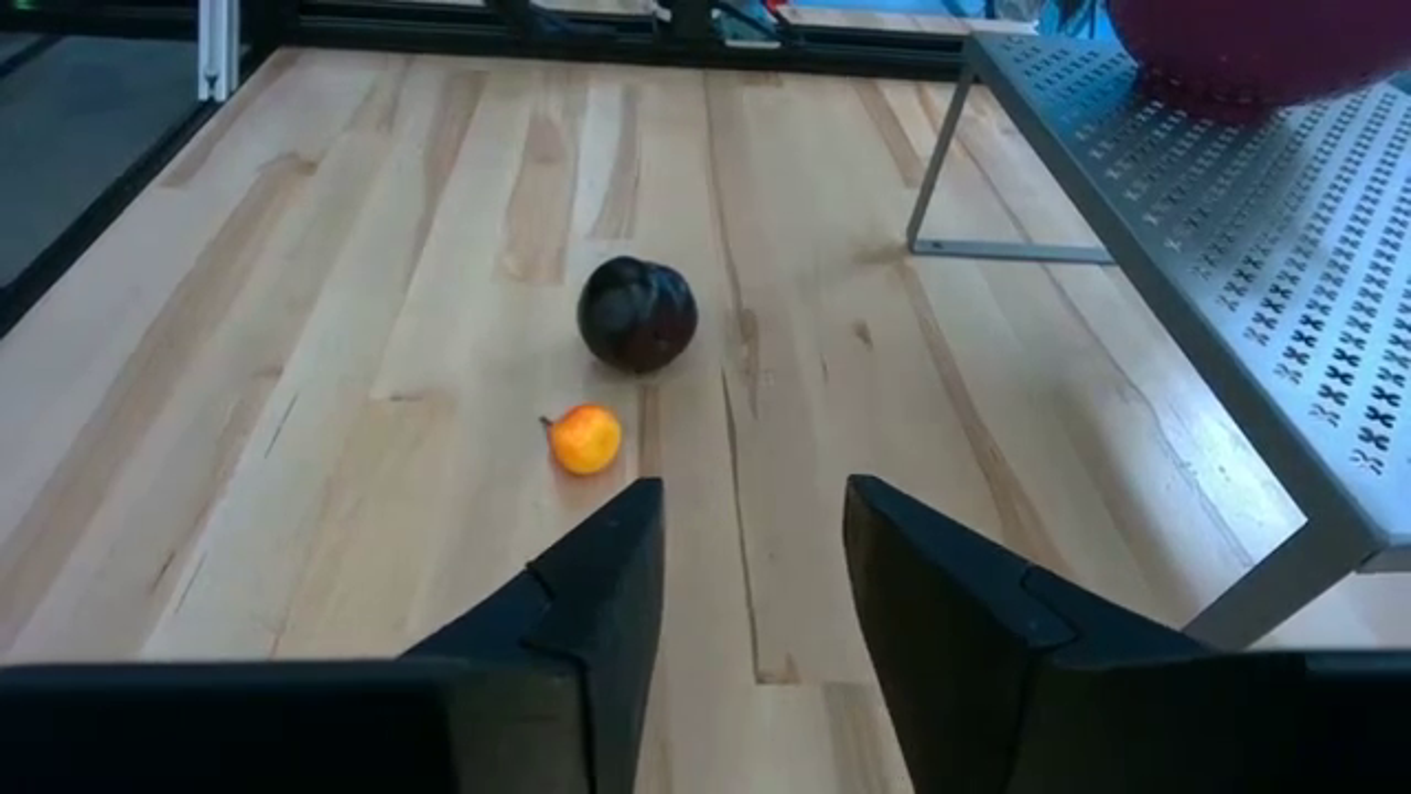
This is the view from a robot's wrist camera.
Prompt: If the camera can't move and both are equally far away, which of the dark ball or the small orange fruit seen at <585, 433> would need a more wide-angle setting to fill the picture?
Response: the dark ball

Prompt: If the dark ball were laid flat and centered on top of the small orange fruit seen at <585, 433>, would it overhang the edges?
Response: yes

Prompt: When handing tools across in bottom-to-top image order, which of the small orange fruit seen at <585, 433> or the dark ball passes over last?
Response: the dark ball

